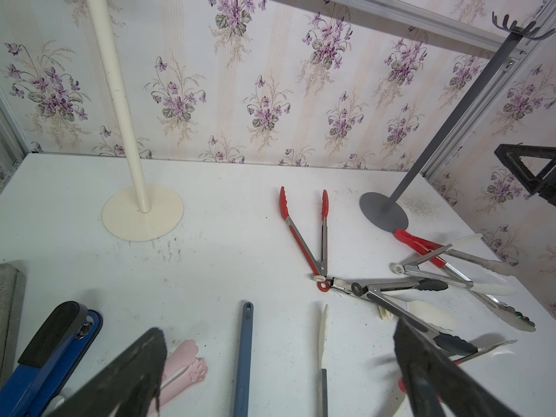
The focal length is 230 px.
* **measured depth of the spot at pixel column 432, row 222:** 66.4 cm
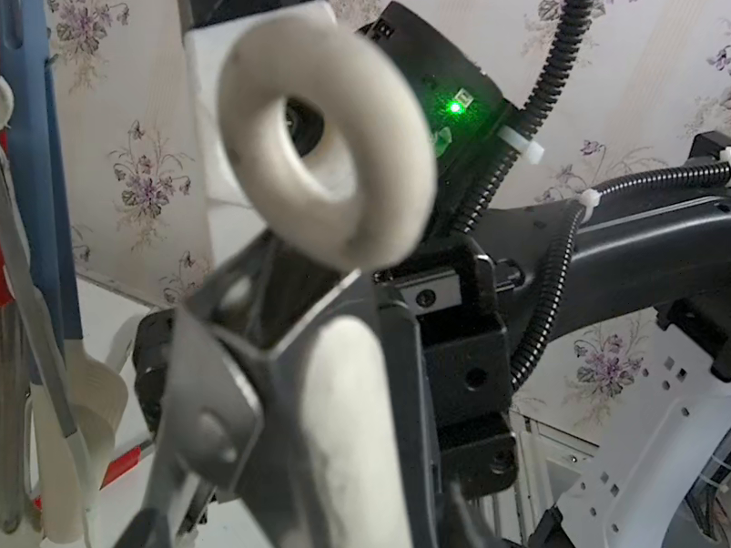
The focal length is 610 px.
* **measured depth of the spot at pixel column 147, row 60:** 75.5 cm
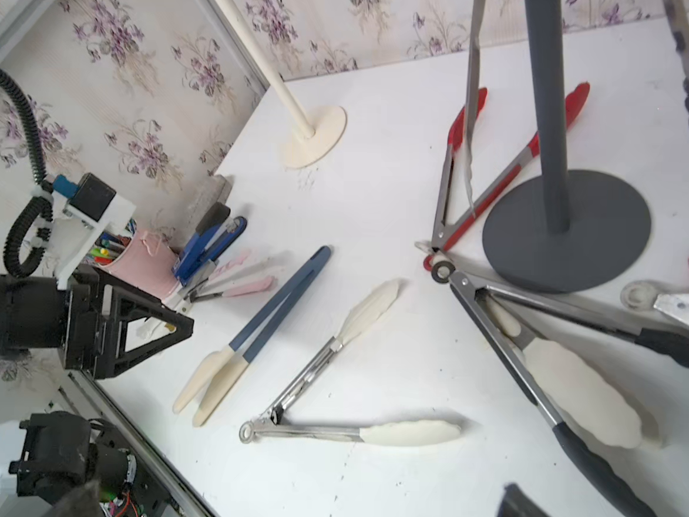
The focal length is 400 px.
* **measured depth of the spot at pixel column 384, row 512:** 35.6 cm
